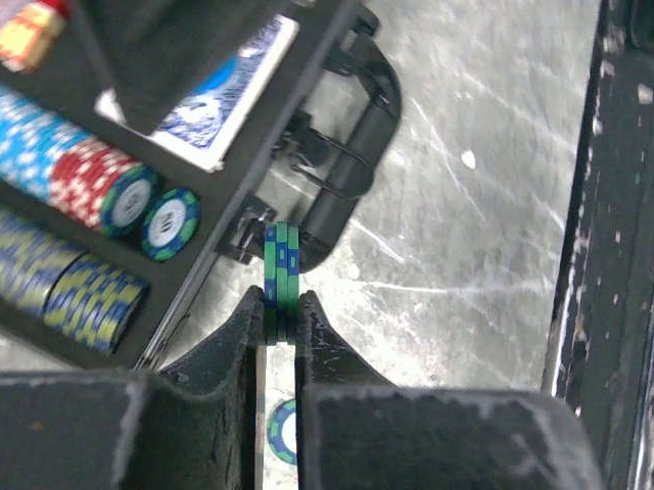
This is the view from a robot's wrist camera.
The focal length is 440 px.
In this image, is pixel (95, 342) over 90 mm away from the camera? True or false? True
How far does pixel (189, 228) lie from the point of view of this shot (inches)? About 8.5 in.
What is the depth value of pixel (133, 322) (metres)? 0.214 m.
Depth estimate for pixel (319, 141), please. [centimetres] 25.4 cm, roughly.
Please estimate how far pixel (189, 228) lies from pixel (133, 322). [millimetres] Estimated: 55 mm.
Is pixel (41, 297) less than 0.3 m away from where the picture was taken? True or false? True
